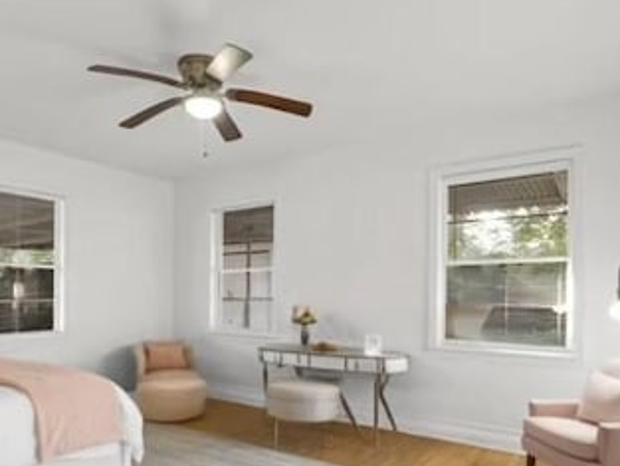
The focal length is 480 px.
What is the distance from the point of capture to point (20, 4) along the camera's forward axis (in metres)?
2.45

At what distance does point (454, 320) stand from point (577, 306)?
924 millimetres

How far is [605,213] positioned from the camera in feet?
11.6

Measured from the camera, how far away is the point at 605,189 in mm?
3550

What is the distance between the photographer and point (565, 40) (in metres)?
2.90

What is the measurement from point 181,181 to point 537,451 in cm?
472

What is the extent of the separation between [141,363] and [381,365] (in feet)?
8.11

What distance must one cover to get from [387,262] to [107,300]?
121 inches

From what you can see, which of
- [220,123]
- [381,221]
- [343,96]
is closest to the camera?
[220,123]

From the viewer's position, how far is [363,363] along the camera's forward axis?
12.5 ft

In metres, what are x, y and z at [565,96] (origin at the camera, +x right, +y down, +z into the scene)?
(1.79, -0.93, 3.62)

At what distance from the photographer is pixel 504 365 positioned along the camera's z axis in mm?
3710

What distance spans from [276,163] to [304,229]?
0.80 meters

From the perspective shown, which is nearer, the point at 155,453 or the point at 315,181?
the point at 155,453

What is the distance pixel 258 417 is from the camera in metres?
4.46

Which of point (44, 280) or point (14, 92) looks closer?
point (14, 92)

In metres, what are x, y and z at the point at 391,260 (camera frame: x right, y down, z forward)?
(0.72, 0.28, 4.32)

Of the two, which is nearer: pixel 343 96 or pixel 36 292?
pixel 343 96

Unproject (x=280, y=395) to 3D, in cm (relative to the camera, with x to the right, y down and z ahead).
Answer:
(-24, 129, 358)

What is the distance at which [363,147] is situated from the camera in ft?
15.1

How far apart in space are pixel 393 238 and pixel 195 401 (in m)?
2.38

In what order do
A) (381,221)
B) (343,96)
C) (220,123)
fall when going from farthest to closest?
(381,221), (343,96), (220,123)

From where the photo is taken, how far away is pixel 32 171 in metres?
4.55
